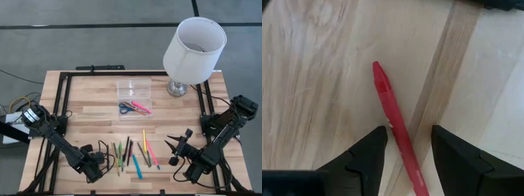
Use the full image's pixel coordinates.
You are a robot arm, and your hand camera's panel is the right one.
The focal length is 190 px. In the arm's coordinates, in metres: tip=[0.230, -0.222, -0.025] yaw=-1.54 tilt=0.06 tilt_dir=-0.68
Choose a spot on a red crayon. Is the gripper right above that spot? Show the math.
Red crayon: pixel (396, 136)
Where the gripper would land: (409, 136)
Gap right in the picture ≈ -0.009 m
Gap up in the picture ≈ 0.009 m
Picture right, in the arm's axes = (cos(yaw), sin(yaw)) = (cos(-1.54), sin(-1.54)) = (0.031, -1.000)
Picture up, in the arm's axes = (-sin(yaw), cos(yaw)) = (1.000, 0.031)
Move = gap right × picture right + gap up × picture up = -0.009 × (0.031, -1.000) + 0.009 × (1.000, 0.031) = (0.009, 0.009) m
New position = tip + move = (0.230, -0.222) + (0.009, 0.009) = (0.239, -0.213) m
Distance to move = √(0.009² + 0.009²) = 0.013 m
Lined up (within 0.02 m)? 0.013 < 0.02, so yes
